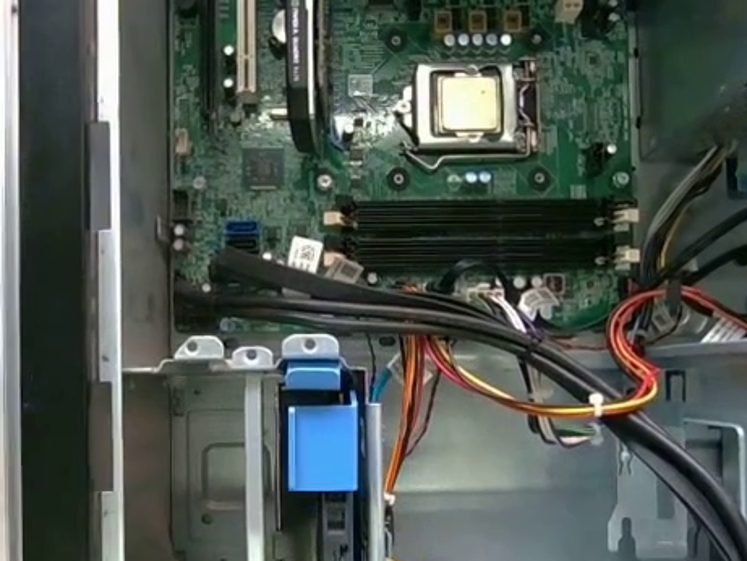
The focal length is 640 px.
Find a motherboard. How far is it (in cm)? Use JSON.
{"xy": [383, 127], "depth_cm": 33.9}
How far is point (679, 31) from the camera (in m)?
0.31
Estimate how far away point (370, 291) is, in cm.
26.9
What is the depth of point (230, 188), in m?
0.34
